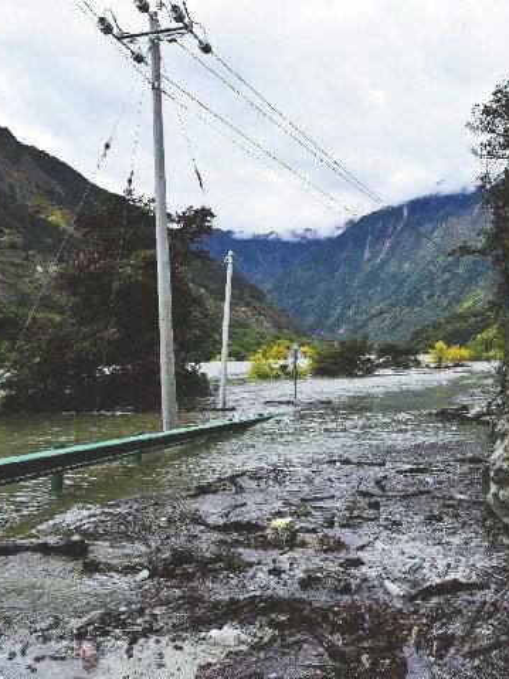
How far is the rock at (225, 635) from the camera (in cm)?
424.6
